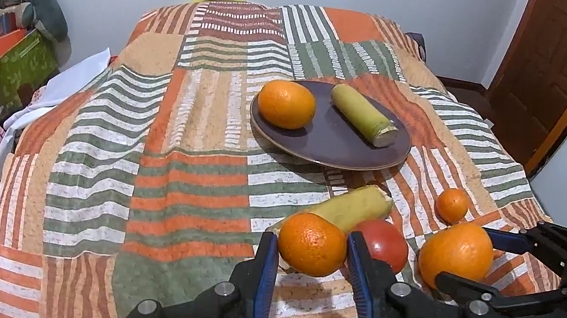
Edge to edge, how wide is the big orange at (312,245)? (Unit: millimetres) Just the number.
33

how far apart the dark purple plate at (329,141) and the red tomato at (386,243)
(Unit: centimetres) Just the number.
15.1

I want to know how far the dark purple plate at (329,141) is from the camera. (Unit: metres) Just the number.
0.295

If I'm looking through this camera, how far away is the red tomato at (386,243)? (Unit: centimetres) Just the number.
17.5

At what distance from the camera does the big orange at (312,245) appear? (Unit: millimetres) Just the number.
113

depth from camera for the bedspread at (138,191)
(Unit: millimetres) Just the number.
207

